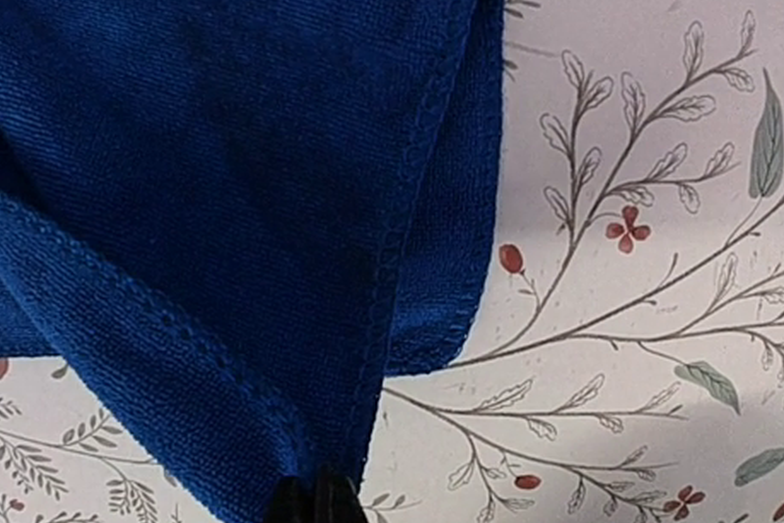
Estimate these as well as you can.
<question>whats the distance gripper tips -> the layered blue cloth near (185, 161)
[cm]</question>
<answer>8.2</answer>
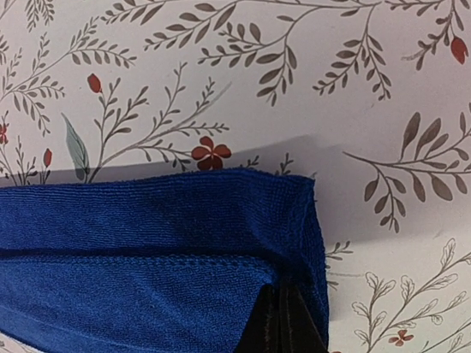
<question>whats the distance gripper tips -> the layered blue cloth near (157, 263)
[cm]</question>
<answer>5.5</answer>
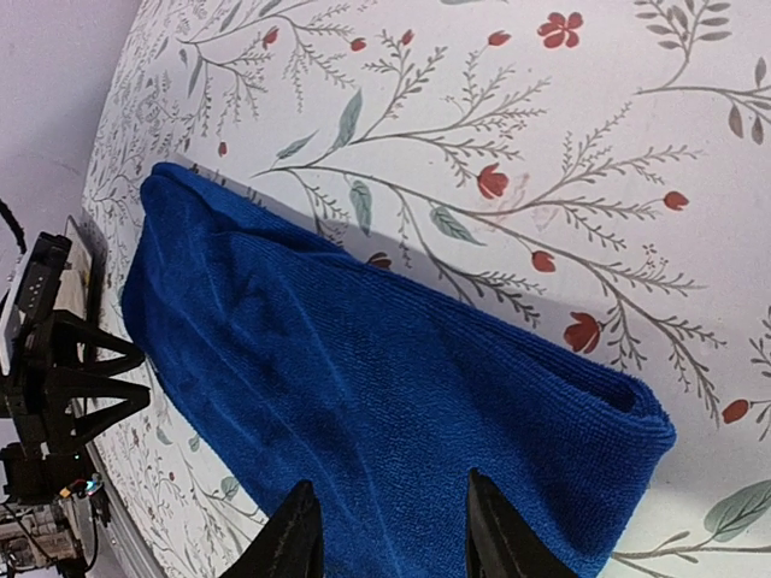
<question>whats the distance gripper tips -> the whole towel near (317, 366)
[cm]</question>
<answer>6.7</answer>
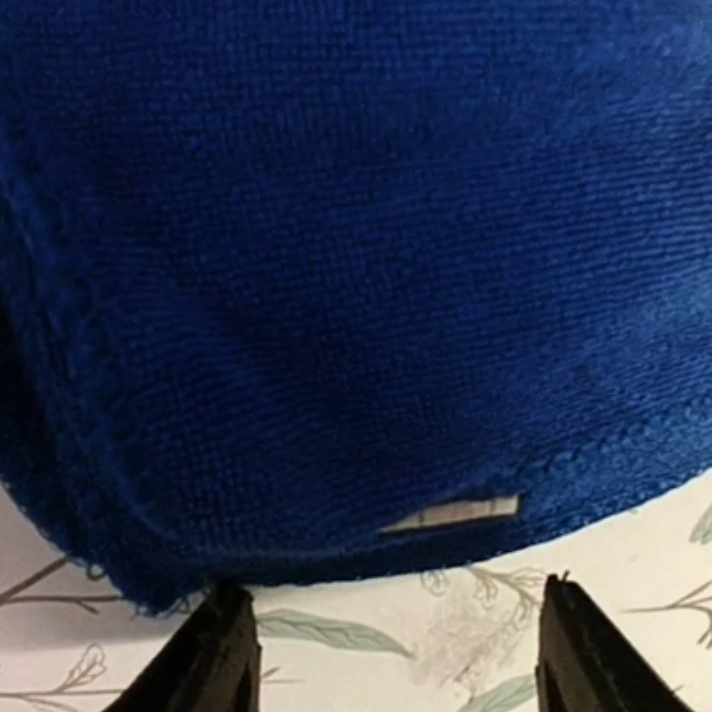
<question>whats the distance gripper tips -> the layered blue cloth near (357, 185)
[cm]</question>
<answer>6.8</answer>
